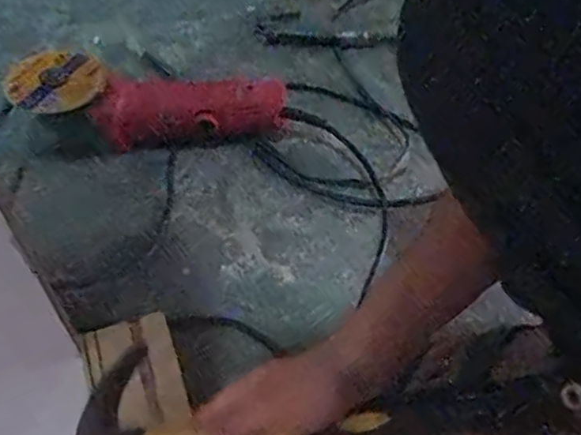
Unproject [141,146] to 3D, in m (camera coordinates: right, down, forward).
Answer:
(-0.160, -0.076, 0.654)

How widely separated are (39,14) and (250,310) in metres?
0.612

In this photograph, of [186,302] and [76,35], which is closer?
[186,302]

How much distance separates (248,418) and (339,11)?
62.6 cm

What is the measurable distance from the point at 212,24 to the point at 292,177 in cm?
29.6

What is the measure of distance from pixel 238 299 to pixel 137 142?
8.27 inches

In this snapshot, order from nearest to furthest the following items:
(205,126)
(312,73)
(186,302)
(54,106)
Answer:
(186,302)
(54,106)
(205,126)
(312,73)

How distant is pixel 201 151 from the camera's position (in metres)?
0.686

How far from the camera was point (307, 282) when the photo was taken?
1.931ft

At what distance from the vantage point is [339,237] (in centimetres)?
62.0

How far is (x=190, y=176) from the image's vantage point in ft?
2.194

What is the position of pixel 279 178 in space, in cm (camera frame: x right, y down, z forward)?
(-1.2, -4.3, 67.5)

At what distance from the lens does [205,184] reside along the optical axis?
26.23 inches

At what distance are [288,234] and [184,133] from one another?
16.6 centimetres

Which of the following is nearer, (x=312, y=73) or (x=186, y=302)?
(x=186, y=302)

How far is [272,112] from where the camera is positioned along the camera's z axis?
0.724m

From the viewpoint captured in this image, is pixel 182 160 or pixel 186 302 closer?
pixel 186 302

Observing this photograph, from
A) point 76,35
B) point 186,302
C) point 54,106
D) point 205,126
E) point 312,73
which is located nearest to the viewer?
point 186,302

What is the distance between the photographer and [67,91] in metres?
0.625

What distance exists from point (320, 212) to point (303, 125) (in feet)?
0.371

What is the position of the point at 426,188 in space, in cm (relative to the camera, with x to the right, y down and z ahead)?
(14.5, -3.1, 65.5)

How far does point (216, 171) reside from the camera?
2.213ft

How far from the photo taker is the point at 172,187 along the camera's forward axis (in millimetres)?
658
